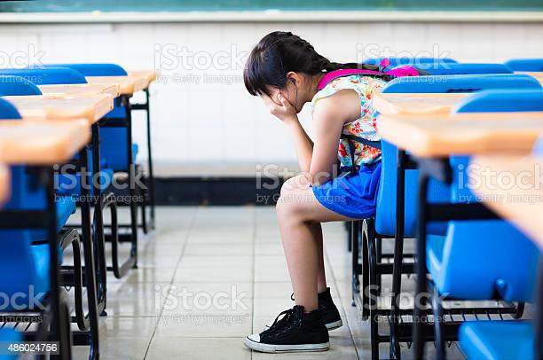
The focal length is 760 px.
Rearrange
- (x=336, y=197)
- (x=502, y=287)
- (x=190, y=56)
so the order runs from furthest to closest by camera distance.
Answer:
1. (x=190, y=56)
2. (x=336, y=197)
3. (x=502, y=287)

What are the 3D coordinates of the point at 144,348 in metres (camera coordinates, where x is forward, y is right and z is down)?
(2.57, -0.43, 0.57)

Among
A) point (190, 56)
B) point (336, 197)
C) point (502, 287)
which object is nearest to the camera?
point (502, 287)

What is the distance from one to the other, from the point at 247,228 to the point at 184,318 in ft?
4.94

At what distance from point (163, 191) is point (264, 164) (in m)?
0.68

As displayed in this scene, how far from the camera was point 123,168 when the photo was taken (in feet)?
11.6

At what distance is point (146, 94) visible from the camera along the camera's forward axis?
4094mm

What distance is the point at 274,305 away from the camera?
299 centimetres

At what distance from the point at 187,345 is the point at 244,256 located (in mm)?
1155

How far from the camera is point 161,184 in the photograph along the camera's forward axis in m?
4.91

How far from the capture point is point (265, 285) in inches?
128

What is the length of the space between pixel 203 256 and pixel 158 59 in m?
1.60

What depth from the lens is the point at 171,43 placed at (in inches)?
189

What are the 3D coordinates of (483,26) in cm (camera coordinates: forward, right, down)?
(478, 134, -97)

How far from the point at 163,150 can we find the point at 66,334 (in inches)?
127

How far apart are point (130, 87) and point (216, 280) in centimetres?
91

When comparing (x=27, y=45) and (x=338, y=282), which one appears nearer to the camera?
(x=338, y=282)

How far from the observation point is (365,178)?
2.42 meters

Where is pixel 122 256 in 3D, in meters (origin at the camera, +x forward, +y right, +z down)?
(3.72, -0.73, 0.38)

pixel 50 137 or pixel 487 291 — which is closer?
pixel 50 137

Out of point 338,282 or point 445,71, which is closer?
point 445,71

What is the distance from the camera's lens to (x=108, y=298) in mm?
3113

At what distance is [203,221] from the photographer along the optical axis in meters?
4.50
